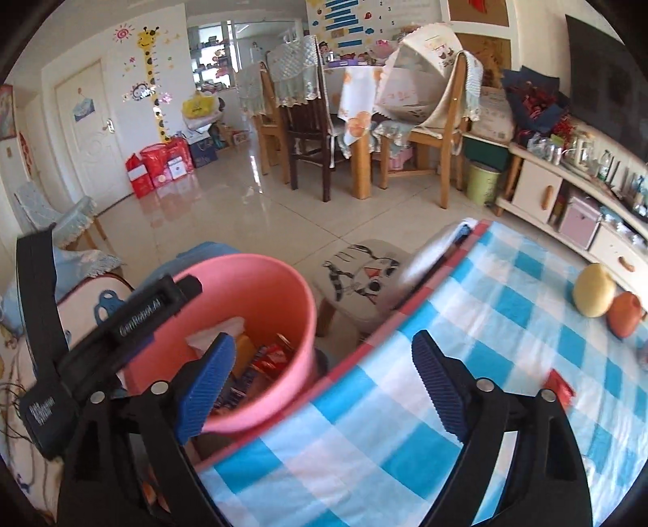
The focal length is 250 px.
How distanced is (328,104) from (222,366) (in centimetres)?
124.5

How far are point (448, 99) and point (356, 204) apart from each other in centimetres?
78.7

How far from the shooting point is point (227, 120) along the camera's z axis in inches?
108.92

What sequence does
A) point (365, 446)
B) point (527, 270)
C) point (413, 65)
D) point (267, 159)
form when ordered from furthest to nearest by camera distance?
point (267, 159) → point (413, 65) → point (527, 270) → point (365, 446)

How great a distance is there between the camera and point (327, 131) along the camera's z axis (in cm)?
114.2

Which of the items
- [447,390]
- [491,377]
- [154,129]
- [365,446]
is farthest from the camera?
[154,129]

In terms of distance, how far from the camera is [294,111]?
1185mm

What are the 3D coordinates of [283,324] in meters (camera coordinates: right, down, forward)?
(-0.055, 0.073, 0.320)

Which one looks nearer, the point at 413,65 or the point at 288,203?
the point at 413,65

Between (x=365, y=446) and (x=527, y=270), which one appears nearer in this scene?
(x=365, y=446)

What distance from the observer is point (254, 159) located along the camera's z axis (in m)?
2.307

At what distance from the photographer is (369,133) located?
118.9cm

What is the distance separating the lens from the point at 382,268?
603mm

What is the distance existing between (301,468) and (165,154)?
2.921 metres

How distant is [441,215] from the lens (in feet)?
4.085

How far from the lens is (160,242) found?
1330mm

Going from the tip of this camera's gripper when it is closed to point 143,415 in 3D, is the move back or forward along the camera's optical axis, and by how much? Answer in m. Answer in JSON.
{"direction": "back", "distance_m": 0.079}

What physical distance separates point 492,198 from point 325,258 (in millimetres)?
1104

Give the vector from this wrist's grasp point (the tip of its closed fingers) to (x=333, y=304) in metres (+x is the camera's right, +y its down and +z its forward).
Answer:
(0.015, 0.041, 0.409)

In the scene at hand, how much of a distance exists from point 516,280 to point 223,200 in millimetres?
1789

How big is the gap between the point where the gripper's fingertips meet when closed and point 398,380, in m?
0.128

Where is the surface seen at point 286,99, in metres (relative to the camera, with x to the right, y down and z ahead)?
(-0.200, -0.867, 1.059)

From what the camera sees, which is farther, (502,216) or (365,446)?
(502,216)

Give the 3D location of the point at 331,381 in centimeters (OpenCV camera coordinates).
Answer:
(0.5, 10.5, 21.6)

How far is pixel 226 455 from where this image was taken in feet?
0.531

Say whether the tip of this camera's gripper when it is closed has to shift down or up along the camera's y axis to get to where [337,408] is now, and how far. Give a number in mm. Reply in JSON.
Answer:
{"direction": "down", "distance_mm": 87}

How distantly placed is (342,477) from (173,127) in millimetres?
3321
